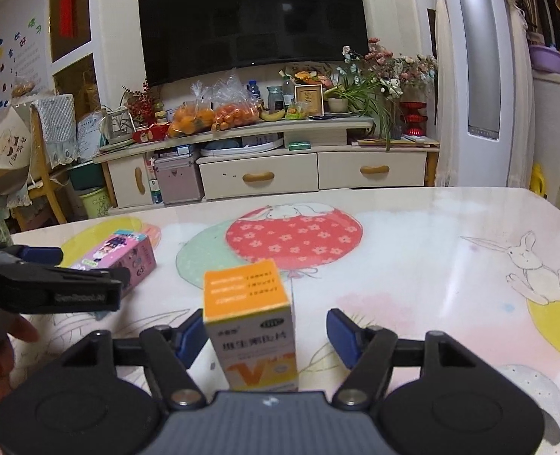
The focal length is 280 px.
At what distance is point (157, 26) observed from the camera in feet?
3.52

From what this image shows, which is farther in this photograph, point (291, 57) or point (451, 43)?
point (291, 57)

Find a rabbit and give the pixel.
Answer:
(536, 271)

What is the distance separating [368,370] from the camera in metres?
0.07

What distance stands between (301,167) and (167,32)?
996mm

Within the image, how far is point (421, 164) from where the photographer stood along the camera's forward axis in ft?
3.72

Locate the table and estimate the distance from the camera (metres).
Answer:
(423, 267), 0.204 metres

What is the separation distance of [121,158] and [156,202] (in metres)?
0.28

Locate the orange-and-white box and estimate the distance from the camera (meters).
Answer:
[251, 324], 0.097 meters

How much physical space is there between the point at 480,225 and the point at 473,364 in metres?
0.25

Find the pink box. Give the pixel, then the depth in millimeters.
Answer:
(121,256), 198 millimeters

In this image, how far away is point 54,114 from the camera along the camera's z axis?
3.385ft

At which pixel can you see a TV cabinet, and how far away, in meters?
[264, 173], 1.164 meters

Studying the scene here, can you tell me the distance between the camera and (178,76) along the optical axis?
121.6 cm

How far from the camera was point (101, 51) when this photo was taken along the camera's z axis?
3.720ft

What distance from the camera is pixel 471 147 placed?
99.2 cm

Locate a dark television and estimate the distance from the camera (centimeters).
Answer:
(253, 25), 109.9 centimeters

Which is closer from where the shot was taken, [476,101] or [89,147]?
[476,101]

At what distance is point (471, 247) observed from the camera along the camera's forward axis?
0.717 ft

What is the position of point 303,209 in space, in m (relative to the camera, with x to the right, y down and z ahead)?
(0.027, -0.020, 0.321)

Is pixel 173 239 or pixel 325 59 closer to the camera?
pixel 173 239

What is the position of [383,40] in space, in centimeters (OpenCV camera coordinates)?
(52.6, -95.4, 112.5)

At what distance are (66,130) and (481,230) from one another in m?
1.75
